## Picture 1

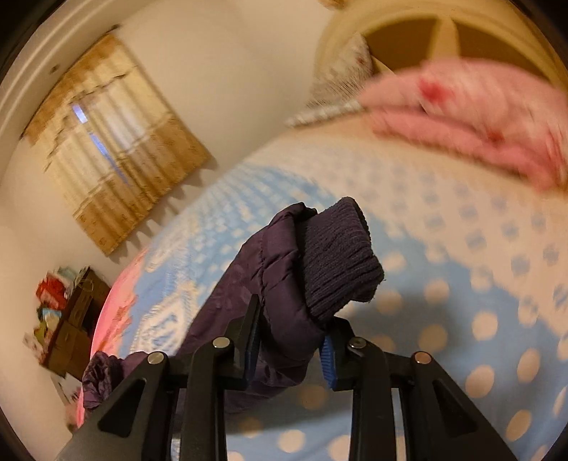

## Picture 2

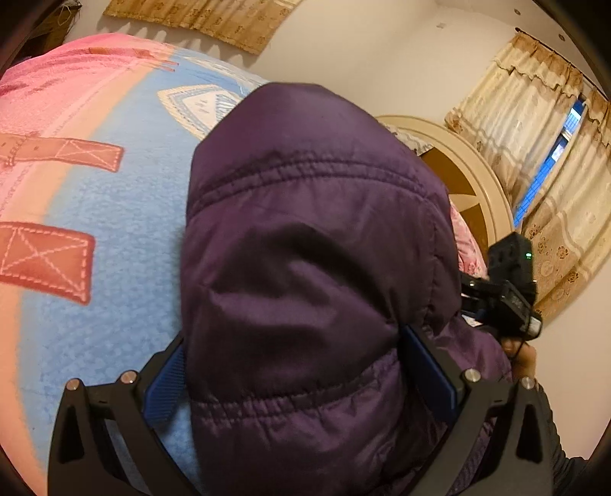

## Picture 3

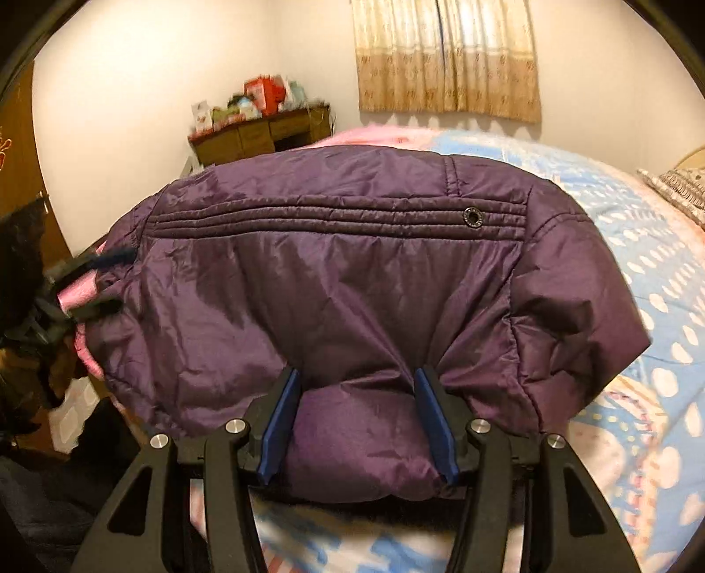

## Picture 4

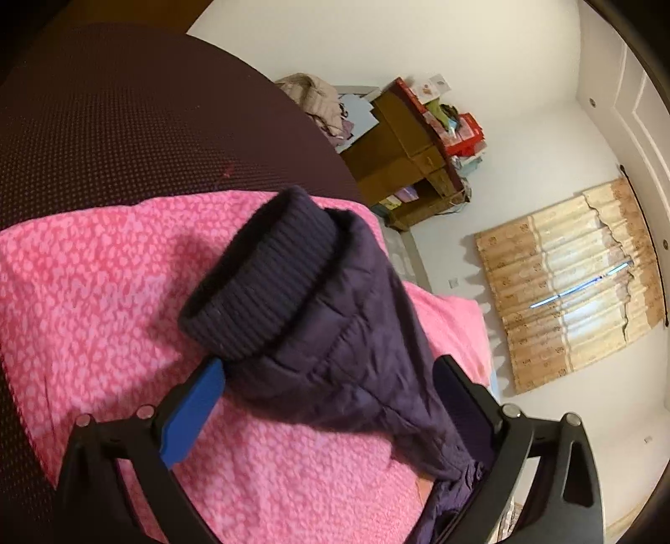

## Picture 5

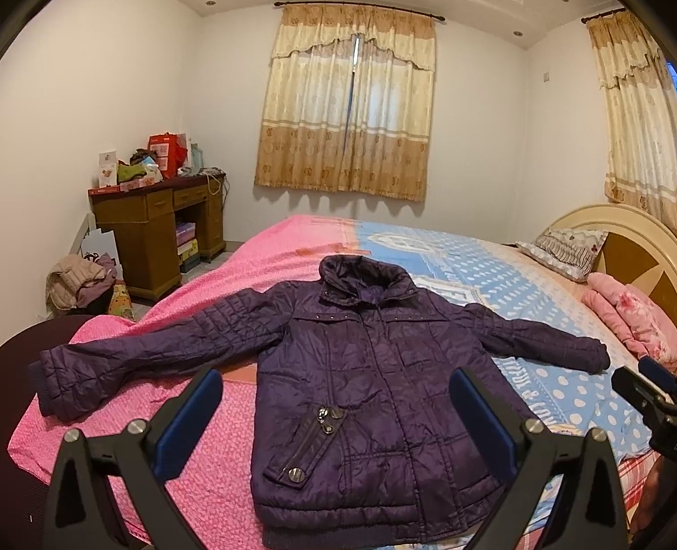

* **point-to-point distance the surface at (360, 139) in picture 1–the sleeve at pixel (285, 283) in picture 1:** 63.4 cm
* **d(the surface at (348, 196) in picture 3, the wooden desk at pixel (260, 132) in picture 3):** 180.4 cm
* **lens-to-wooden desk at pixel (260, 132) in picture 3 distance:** 144.5 cm
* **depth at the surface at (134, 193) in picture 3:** 119.2 cm
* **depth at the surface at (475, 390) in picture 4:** 8.1 cm
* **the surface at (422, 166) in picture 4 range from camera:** 126.9 cm
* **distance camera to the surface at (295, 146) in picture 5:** 200.6 cm
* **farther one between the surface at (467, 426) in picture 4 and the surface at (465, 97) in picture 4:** The surface at (465, 97) in picture 4
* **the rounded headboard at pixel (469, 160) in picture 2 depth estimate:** 96.5 cm
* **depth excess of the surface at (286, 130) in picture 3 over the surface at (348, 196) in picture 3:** 152.0 cm
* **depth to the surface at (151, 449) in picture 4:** 4.6 cm
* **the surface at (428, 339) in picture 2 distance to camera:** 8.4 cm
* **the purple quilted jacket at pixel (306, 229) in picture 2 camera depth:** 7.4 cm
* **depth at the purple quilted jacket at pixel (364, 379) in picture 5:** 34.9 cm
